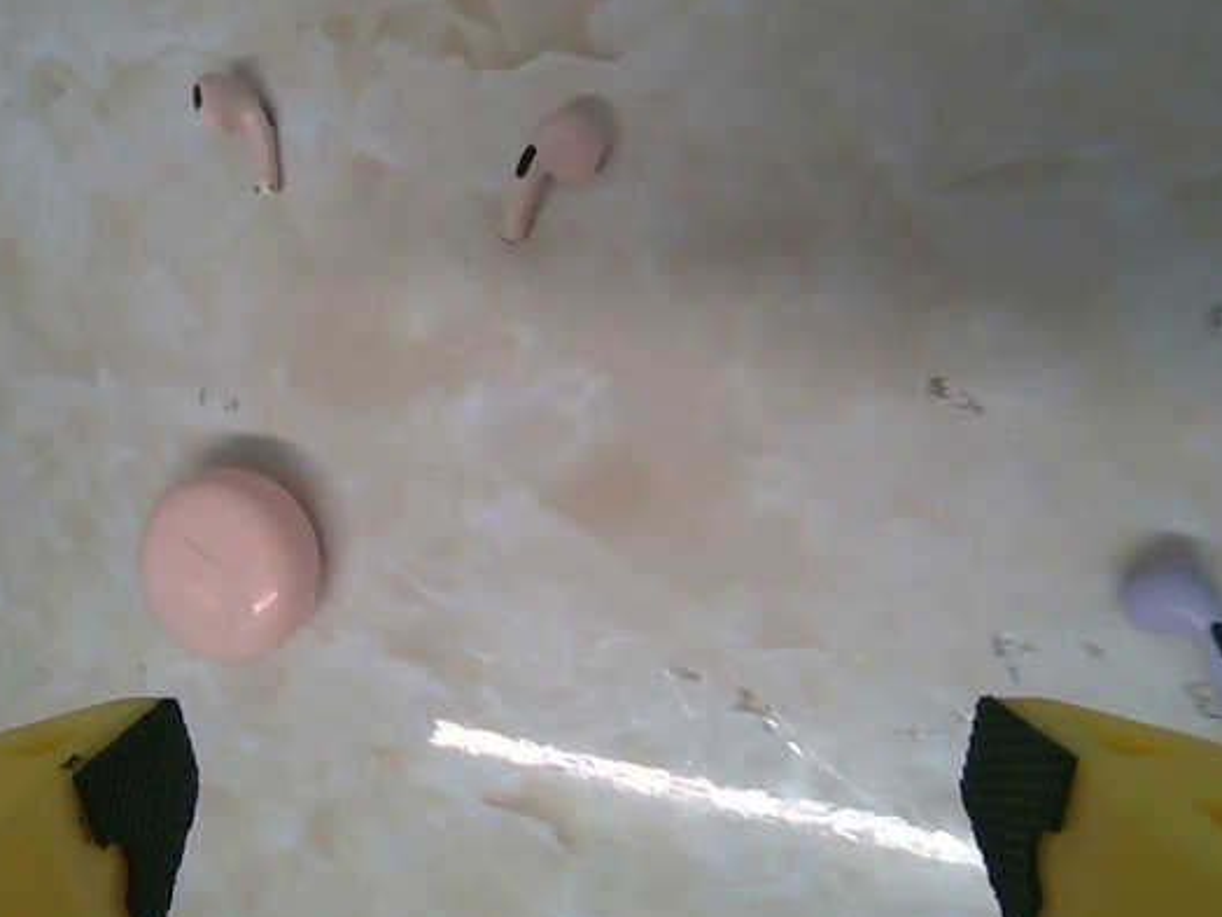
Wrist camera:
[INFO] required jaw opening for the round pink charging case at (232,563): 5cm.
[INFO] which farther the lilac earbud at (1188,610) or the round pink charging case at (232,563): The round pink charging case.
